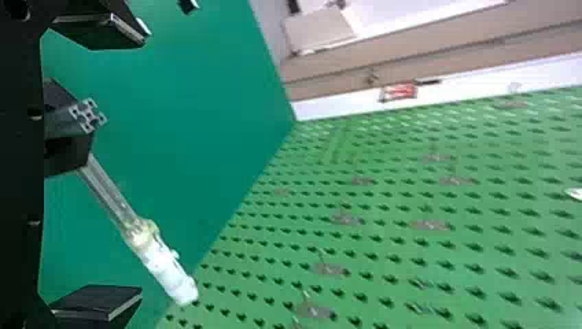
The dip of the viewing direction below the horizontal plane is 31°.
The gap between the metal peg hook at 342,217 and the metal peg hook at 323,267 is 9.2 cm.
